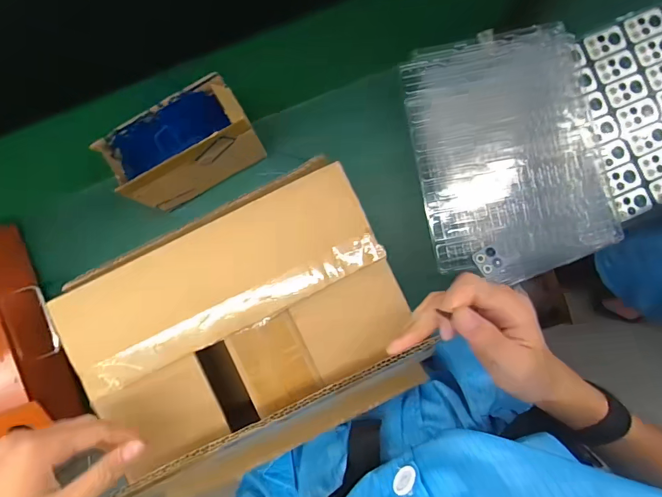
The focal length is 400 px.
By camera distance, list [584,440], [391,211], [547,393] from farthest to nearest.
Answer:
[391,211], [584,440], [547,393]

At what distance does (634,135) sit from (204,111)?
2.189 feet

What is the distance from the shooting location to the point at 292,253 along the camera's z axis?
36.2 centimetres

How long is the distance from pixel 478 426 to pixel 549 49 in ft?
1.73

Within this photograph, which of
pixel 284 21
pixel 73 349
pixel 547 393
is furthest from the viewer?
pixel 284 21

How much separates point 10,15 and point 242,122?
57.3cm

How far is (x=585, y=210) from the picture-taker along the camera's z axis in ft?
1.93

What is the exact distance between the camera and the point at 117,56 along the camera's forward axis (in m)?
0.88

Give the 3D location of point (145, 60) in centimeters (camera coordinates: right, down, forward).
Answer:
(-42.6, -43.2, 91.4)

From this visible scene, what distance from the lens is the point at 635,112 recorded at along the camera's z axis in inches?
25.11

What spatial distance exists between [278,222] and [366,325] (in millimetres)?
126

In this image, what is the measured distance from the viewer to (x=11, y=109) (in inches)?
30.87

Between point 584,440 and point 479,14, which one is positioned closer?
point 584,440

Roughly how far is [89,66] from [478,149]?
823 millimetres

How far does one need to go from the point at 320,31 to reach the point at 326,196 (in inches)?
25.92

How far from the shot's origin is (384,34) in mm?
791

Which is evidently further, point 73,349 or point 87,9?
point 87,9

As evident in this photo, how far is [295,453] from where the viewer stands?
444mm

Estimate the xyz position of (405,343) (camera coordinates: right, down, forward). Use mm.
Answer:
(53, 67, 283)

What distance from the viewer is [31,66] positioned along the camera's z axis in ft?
2.58

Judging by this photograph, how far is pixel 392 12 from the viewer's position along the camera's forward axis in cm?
77.0

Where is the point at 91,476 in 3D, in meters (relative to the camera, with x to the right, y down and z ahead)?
(-0.160, 0.152, 0.265)

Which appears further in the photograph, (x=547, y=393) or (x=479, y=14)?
(x=479, y=14)
